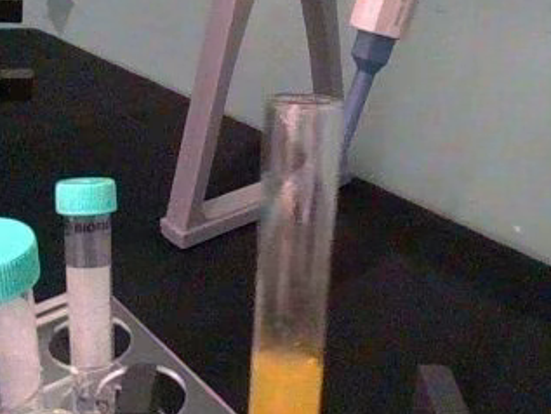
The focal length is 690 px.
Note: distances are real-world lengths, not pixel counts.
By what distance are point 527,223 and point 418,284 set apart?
9.7cm

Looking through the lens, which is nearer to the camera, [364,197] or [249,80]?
[364,197]

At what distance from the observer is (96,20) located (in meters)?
0.787

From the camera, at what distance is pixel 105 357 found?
253 millimetres

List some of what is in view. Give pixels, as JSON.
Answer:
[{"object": "tube", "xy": [291, 310]}]

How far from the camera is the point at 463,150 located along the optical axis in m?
0.480

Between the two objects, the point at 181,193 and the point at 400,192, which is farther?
the point at 400,192

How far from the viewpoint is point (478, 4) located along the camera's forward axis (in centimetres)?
44.0

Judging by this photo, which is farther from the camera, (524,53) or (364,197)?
(364,197)

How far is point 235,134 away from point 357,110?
297mm

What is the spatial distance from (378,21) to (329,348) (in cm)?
17.2

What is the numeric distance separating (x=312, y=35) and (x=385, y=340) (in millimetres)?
212

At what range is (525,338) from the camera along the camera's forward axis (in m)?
0.385

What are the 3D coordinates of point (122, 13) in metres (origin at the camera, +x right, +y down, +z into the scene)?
(-0.169, -0.215, 0.743)

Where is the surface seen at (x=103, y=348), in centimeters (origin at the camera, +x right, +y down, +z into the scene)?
(-6.3, 5.2, 25.2)

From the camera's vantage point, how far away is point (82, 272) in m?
0.245

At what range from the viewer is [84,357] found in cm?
25.0

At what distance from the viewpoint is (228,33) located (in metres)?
0.397
